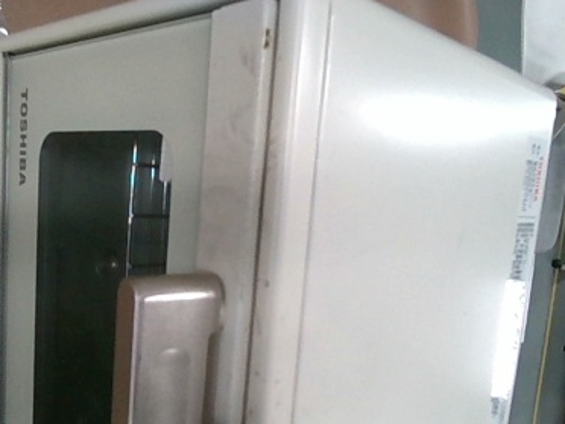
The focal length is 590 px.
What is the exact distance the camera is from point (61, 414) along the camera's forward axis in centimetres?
22.7

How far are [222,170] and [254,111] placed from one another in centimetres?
1.9

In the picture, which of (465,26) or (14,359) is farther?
(465,26)

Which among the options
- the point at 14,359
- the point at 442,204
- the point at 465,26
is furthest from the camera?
the point at 465,26

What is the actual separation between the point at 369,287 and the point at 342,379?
0.097 ft

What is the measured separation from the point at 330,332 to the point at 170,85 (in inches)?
3.50

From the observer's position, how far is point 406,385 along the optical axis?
211 millimetres

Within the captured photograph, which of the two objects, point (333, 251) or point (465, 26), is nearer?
point (333, 251)

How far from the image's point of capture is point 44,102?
0.237 meters

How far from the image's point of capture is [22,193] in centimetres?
25.1

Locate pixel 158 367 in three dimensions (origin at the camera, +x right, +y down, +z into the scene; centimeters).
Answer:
(-3.2, 4.0, 14.6)

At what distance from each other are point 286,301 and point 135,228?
0.213 ft

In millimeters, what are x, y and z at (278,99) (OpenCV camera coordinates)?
(-1, -28, 153)

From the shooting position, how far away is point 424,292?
8.38 inches

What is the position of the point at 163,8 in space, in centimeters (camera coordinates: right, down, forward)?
(-3.7, -6.3, 18.4)

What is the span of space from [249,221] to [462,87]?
0.105 meters

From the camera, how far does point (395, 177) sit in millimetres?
190

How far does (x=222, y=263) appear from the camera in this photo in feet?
0.532

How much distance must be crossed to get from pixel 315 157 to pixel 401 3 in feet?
1.545

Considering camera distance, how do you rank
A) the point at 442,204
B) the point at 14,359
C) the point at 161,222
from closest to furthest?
1. the point at 161,222
2. the point at 442,204
3. the point at 14,359

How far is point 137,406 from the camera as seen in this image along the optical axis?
0.143 m

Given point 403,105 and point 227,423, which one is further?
point 403,105

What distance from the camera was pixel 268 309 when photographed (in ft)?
0.503
